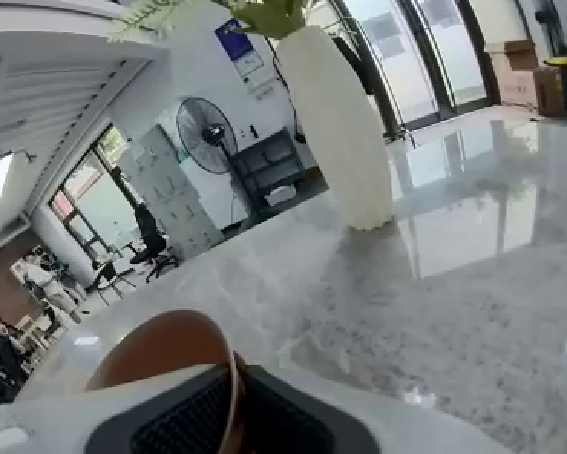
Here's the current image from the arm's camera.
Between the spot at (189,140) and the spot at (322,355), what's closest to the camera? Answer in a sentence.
Weighing the spot at (189,140) against the spot at (322,355) for camera distance, the nearer is the spot at (322,355).
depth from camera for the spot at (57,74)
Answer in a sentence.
From the look of it, the spot at (57,74) is 1.54 m from the camera.
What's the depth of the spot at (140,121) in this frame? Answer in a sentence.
The camera is separated from the spot at (140,121) by 2.79 m.
